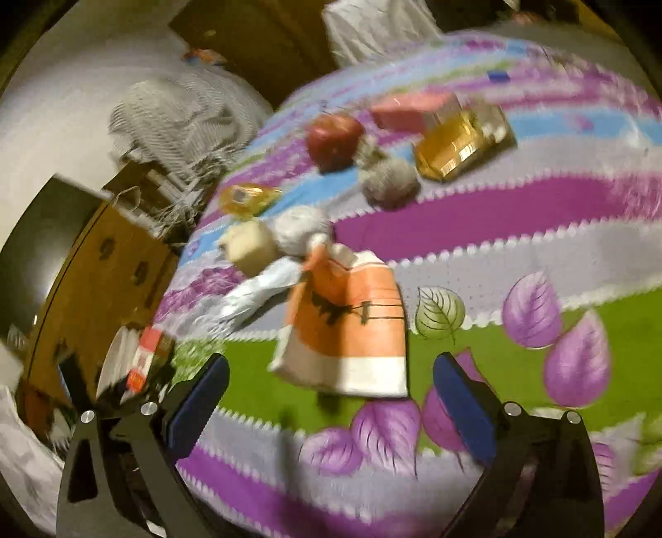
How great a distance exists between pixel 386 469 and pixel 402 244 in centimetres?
14.3

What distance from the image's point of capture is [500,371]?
96 millimetres

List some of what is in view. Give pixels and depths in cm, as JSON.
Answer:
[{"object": "pink box", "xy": [409, 110], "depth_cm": 24.5}, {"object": "orange-and-white paper packet", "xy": [352, 326], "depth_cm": 13.8}, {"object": "gold wrapper", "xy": [459, 145], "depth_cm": 17.8}]

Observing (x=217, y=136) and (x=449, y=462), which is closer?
(x=449, y=462)

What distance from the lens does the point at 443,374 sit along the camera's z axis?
0.308ft

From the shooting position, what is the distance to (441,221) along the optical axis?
0.554 feet

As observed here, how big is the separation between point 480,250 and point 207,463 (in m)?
0.259

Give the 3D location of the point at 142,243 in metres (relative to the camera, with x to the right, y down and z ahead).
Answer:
(-0.774, -0.159, 0.832)

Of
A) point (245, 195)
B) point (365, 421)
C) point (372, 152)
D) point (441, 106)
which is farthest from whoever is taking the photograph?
point (245, 195)

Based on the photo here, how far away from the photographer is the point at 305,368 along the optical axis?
0.374ft

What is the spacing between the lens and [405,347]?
12.7cm

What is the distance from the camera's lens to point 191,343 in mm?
251

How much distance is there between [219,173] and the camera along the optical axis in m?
1.184

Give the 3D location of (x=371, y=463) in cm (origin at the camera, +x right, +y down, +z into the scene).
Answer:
(2.0, 8.8, 10.0)

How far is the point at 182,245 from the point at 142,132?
84.1cm

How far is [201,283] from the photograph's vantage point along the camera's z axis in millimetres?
306

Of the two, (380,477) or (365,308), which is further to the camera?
(365,308)

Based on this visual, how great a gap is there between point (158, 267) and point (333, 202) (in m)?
0.958
